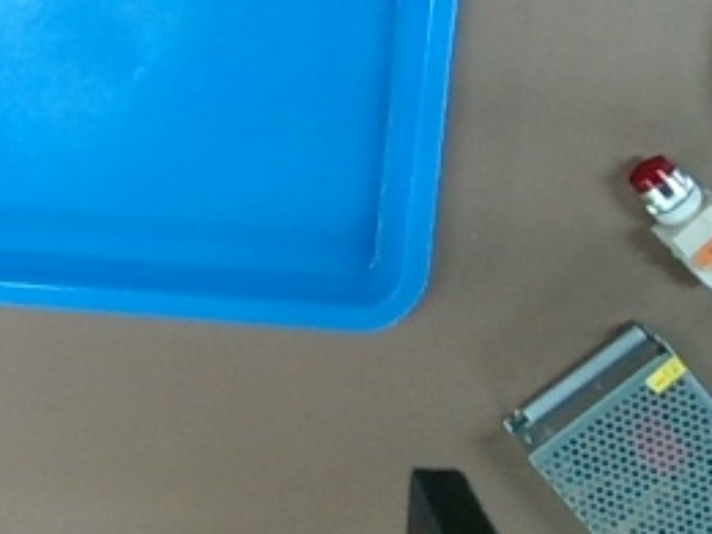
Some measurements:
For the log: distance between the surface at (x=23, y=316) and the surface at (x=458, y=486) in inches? Roughly 19.7 in.
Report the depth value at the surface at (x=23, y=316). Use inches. Roughly 23.9 in.
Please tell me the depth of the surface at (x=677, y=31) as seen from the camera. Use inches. Roughly 24.5 in.
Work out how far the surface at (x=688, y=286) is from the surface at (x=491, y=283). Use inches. Roughly 4.5 in.
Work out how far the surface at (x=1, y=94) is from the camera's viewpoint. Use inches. Roughly 22.5 in.
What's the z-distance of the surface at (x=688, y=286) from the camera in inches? Roughly 26.1 in.
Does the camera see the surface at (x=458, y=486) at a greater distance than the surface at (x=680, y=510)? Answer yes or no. No.
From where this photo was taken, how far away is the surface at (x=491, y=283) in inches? Roughly 25.4 in.
